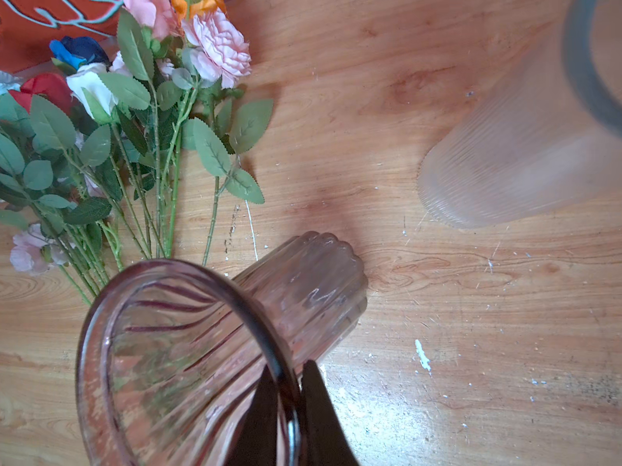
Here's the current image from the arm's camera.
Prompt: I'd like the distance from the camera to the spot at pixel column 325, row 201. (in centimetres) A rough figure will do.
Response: 30 centimetres

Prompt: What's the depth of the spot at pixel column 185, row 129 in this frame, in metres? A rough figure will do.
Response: 0.32 metres

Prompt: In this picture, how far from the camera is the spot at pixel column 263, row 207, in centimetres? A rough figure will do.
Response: 31 centimetres

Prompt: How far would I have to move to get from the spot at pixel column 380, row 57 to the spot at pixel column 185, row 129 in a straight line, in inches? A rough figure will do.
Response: 10 inches

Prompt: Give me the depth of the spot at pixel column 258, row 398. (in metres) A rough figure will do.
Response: 0.07 metres

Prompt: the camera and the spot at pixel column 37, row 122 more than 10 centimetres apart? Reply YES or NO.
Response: YES

